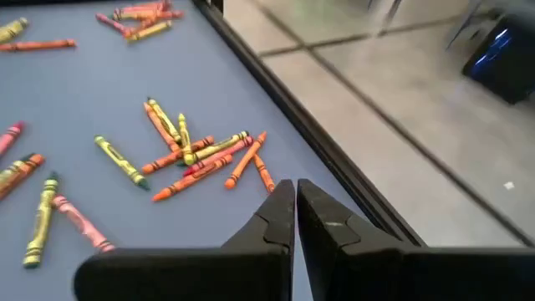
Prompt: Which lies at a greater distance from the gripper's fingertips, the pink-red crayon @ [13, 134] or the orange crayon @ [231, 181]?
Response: the pink-red crayon

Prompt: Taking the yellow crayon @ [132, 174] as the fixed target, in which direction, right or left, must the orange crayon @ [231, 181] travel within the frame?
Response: left

